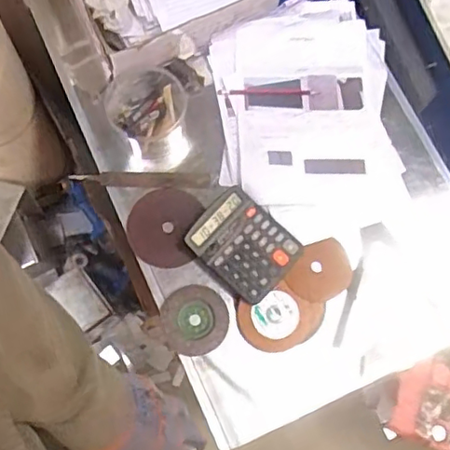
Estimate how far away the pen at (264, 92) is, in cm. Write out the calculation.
Edges: (217, 92), (311, 91)
Actual size parallel to the image plane ~ 14.8 cm
Apparent size = sqrt((311 - 217)**2 + (92 - 91)**2) = 94 px
Focal length ~ 580 px
Distance from the camera = focal length * actual size / apparent size = 580 * 14.8 / 94 = 91.3 cm
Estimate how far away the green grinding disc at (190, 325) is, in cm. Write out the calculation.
Edges: (194, 284), (194, 356)
Actual size parallel to the image plane ~ 10.3 cm
Apparent size = 356 - 284 = 72 px
Distance from the camera = focal length * actual size / apparent size = 580 * 10.3 / 72 = 83.0 cm
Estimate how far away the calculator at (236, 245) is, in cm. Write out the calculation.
Edges: (204, 210), (280, 281)
Actual size parallel to the image plane ~ 15.0 cm
Apparent size = sqrt((280 - 204)**2 + (281 - 210)**2) = 104 px
Distance from the camera = focal length * actual size / apparent size = 580 * 15.0 / 104 = 83.7 cm
